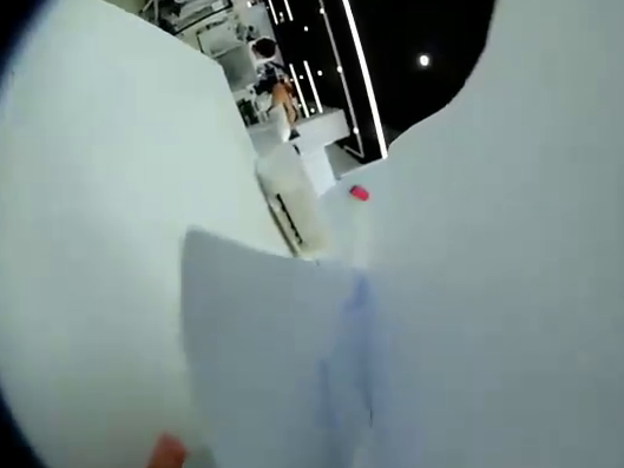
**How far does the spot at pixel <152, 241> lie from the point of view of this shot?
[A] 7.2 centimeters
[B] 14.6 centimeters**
B

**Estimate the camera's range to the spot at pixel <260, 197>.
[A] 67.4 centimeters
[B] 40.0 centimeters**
A

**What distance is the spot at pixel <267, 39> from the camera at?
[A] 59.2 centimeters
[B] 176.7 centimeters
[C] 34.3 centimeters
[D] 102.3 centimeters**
B

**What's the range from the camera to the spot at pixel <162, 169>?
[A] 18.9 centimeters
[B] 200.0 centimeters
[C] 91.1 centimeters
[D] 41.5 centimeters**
A

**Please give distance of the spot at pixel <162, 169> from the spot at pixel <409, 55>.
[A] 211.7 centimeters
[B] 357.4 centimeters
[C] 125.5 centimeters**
B

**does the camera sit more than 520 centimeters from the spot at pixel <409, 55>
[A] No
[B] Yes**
A

